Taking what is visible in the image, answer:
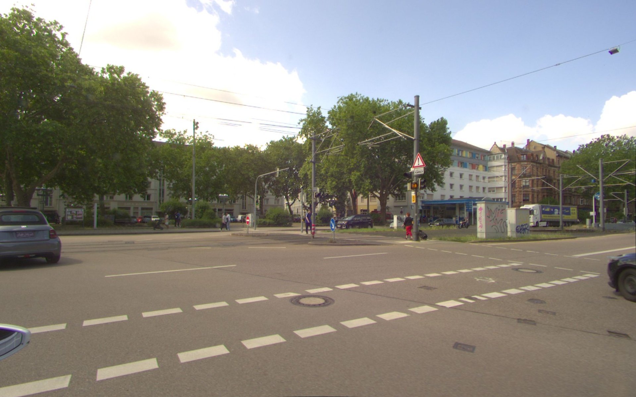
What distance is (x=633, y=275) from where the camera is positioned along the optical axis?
20.2ft

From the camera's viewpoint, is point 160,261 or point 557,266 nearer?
point 160,261

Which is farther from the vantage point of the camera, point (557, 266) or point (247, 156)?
point (247, 156)

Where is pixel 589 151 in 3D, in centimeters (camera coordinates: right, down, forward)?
(6333, -1196, 7595)

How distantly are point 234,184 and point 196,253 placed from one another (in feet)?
194

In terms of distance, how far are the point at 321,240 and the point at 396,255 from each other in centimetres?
652

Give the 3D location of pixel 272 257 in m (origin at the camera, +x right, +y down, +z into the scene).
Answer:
(-1.55, 1.68, 10.82)

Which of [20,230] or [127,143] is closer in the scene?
[20,230]

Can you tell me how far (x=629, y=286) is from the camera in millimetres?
6163

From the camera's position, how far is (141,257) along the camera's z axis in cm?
1022

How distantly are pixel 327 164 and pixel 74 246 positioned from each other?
41566 mm

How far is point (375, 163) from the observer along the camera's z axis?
1872 inches

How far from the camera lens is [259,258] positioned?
10610mm

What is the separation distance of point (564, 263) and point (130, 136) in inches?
1366

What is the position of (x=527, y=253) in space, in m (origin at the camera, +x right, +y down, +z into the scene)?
(8.87, 1.99, 13.82)

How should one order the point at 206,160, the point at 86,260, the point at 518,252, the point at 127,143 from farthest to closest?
the point at 206,160, the point at 127,143, the point at 518,252, the point at 86,260

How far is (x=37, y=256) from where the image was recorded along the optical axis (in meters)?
8.49

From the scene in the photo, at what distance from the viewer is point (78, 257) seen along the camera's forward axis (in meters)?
10.3

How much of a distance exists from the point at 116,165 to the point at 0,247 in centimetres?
2531

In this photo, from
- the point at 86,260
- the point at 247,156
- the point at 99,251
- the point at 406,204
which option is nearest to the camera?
the point at 86,260

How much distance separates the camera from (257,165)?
6911 centimetres

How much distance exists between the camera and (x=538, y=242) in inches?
773

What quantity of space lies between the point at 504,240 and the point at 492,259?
26.9 ft
